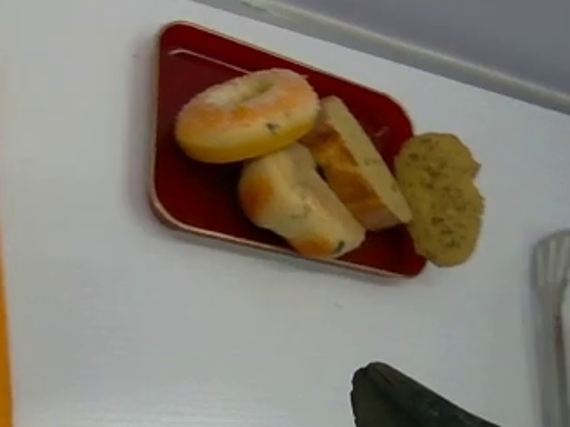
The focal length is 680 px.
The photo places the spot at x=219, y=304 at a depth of 17.6 inches.
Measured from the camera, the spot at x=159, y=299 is 16.7 inches away.
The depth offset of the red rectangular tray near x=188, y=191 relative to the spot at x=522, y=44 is -10.6 inches.
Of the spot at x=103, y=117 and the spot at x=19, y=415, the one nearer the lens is the spot at x=19, y=415.
